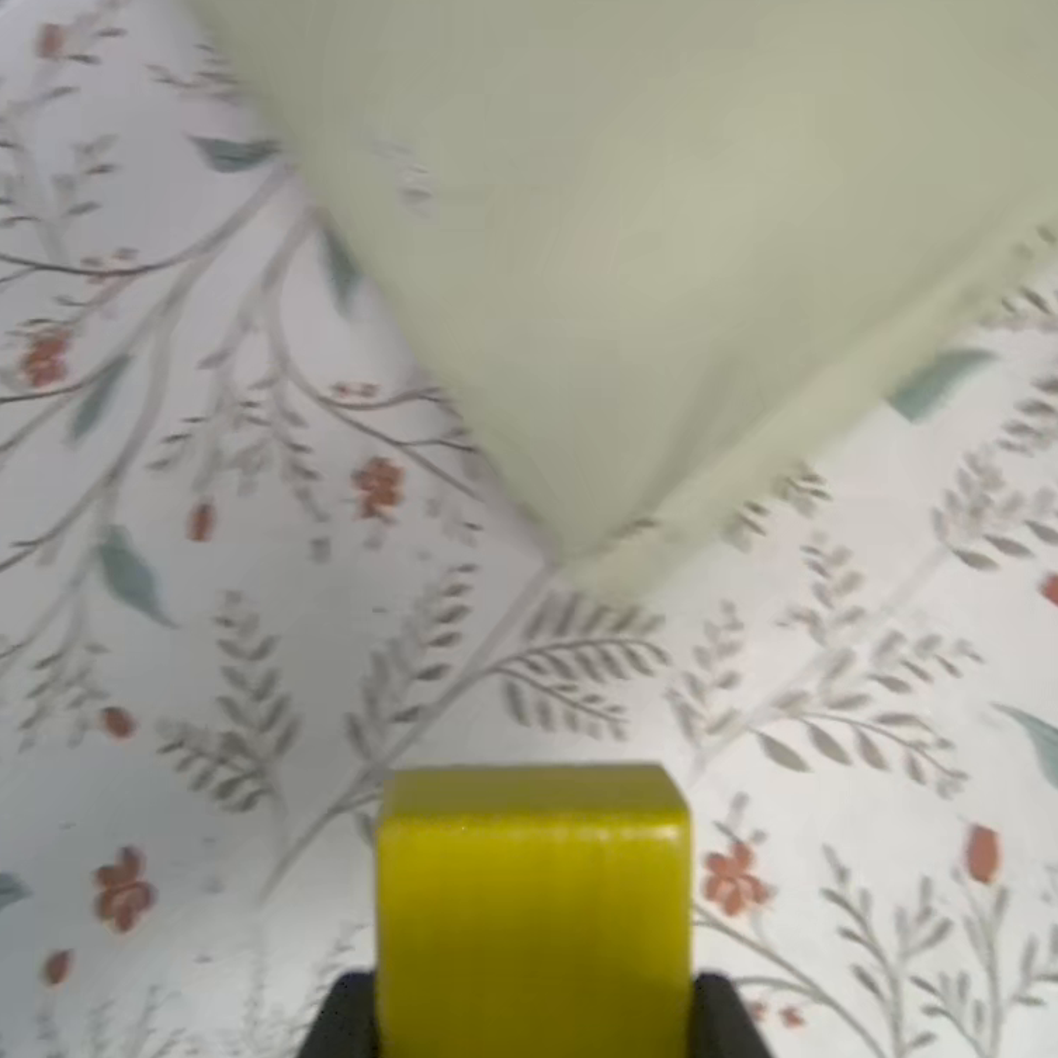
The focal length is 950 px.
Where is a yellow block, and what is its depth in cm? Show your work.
Pixel: (534, 864)
Edges: (380, 1047), (684, 1047)
Span in pixels = 684 - 380 = 304 px
Real span ≈ 2.6 cm
Distance from the camera = focal length * real span / span in pixels = 950 * 2.6 / 304 = 8.1 cm
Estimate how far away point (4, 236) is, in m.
0.269
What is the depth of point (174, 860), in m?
0.222
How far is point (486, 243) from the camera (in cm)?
18.5
